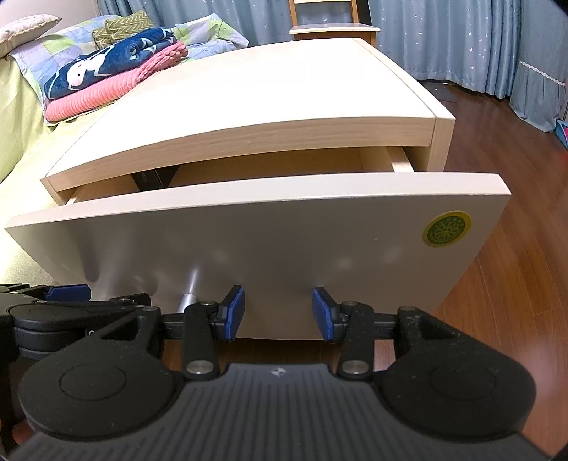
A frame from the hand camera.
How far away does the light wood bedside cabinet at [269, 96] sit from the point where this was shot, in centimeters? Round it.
19 cm
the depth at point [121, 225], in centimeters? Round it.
12 cm
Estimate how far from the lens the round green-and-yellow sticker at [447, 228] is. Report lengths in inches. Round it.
4 in
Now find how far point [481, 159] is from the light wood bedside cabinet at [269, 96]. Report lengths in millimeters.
1041 mm
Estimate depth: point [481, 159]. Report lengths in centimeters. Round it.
81 cm
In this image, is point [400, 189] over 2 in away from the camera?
yes
